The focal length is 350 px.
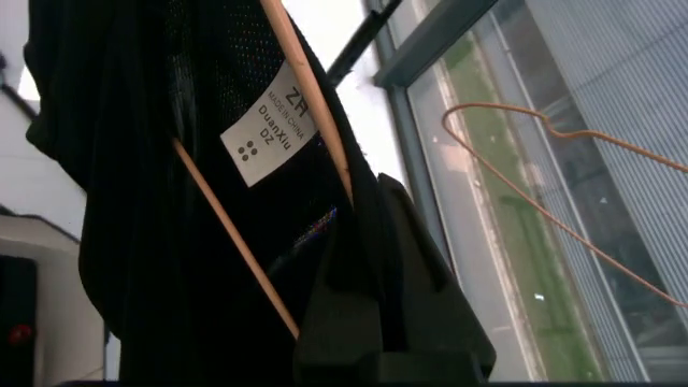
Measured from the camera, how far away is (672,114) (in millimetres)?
852

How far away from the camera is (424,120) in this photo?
4.951ft

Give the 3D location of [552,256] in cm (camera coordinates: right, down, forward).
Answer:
(64.6, 19.6, 107.5)

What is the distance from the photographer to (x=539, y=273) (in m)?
1.106

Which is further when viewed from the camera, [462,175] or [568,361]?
[462,175]

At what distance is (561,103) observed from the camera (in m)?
1.058

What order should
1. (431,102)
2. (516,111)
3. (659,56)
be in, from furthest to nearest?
1. (431,102)
2. (516,111)
3. (659,56)

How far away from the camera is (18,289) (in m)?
0.636

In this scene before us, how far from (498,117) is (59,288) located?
1314mm

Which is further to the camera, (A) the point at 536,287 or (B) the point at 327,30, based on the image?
(B) the point at 327,30

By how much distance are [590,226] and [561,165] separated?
19.7 centimetres

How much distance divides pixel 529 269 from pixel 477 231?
21.7cm

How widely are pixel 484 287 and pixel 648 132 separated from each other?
2.231 ft

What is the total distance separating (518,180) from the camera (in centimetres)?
116.6

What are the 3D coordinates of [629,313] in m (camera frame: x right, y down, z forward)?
(0.763, 0.322, 0.922)

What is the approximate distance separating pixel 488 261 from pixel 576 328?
1.060ft

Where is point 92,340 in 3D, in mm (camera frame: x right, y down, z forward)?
(-479, 281, 654)

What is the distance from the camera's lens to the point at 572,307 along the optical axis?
1.032m

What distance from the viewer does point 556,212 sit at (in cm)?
106.5

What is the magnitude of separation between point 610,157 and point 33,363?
1386 millimetres

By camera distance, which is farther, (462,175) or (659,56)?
(462,175)

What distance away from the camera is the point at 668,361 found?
2.860 ft

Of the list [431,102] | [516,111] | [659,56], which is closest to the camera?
[659,56]
